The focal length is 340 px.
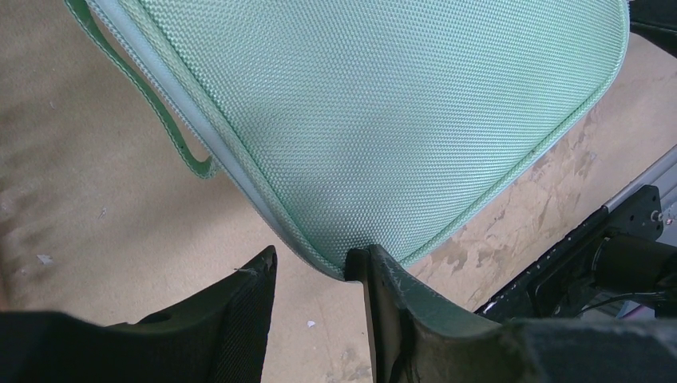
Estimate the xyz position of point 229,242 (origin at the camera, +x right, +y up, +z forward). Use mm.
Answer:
(-73, -31, 218)

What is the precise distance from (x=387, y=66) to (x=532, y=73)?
0.266 feet

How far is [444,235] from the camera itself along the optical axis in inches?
6.53

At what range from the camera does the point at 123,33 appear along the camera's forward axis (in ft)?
0.321

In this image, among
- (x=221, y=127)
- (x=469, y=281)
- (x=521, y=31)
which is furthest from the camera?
(x=469, y=281)

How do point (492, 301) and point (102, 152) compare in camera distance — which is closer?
point (102, 152)

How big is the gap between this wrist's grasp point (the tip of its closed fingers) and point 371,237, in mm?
21

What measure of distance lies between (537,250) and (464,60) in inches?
10.34

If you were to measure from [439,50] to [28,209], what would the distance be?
0.706 ft

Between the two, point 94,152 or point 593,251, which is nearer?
point 94,152

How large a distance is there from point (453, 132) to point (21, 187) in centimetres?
21.4

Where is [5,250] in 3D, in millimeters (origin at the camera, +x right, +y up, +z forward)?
(-173, -29, 174)

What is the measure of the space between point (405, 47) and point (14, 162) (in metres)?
0.196

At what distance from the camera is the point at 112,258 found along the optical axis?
0.636 ft

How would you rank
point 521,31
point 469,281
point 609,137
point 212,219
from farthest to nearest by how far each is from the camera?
point 609,137 → point 469,281 → point 212,219 → point 521,31

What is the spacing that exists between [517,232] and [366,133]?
0.249 m

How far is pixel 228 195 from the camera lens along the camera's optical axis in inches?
8.37

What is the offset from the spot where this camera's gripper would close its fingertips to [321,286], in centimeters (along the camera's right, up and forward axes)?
(-0.9, -4.2, 10.3)

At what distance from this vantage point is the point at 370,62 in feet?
0.428

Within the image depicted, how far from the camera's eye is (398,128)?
141mm

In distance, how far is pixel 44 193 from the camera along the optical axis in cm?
17.6

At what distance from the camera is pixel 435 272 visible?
0.291m

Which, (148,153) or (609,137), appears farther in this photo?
(609,137)

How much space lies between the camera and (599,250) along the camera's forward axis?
349 millimetres

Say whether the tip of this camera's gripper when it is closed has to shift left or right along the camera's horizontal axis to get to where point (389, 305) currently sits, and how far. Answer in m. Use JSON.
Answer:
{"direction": "right", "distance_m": 0.021}

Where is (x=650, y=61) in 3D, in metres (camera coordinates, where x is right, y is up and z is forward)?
(0.315, 0.136, 0.349)

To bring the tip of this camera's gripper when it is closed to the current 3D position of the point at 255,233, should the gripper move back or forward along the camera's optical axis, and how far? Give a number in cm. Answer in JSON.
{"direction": "forward", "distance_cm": 7.6}
